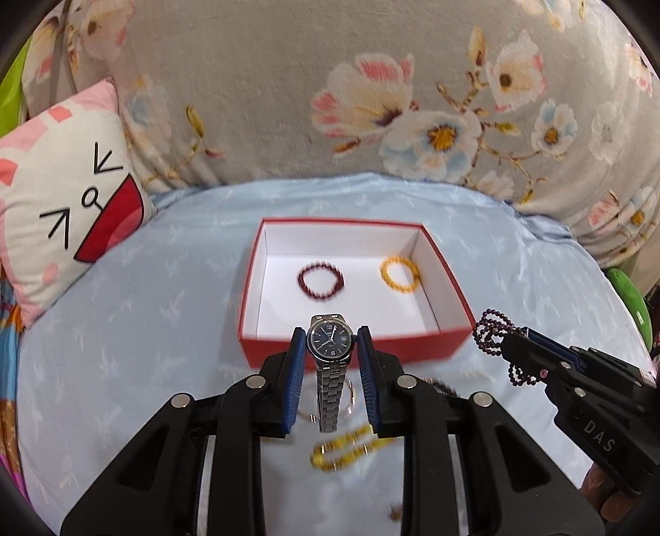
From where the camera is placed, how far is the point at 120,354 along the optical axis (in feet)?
0.70

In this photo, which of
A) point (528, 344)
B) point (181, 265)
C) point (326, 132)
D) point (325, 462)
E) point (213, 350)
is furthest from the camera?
point (326, 132)

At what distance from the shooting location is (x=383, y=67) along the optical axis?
319 mm

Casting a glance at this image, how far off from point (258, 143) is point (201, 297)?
0.30 metres

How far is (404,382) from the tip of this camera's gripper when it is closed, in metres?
0.06

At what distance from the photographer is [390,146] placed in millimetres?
455

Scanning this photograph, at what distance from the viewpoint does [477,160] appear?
471 mm

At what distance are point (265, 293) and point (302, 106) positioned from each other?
32.2 centimetres

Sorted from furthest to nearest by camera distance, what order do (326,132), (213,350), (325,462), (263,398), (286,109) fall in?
1. (326,132)
2. (286,109)
3. (213,350)
4. (325,462)
5. (263,398)

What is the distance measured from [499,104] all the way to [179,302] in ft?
2.15

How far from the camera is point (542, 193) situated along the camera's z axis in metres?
0.50

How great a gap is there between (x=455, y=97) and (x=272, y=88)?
0.33 meters

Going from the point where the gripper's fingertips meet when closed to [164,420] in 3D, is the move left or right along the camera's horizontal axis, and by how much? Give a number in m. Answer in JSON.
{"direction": "left", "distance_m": 0.049}

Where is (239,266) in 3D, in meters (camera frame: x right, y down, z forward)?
(-0.129, -0.002, 0.347)

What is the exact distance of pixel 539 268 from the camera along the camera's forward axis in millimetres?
412

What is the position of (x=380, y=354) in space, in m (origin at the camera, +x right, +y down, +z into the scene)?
(0.020, 0.034, 0.094)

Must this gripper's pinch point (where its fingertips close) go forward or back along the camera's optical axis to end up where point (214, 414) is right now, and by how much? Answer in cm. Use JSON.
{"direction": "back", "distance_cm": 6.5}

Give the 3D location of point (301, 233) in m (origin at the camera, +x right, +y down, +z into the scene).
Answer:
(-0.040, -0.047, 0.345)

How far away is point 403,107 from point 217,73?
333 mm

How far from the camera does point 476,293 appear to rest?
343mm

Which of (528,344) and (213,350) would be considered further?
(213,350)

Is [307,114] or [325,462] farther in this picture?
[307,114]

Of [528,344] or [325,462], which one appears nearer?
[528,344]

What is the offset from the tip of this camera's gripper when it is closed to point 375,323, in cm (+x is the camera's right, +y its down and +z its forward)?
(5.4, 3.1, 16.5)

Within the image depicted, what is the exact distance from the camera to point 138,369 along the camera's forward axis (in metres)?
0.21

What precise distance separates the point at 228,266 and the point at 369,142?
1.129 ft

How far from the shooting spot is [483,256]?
0.41 meters
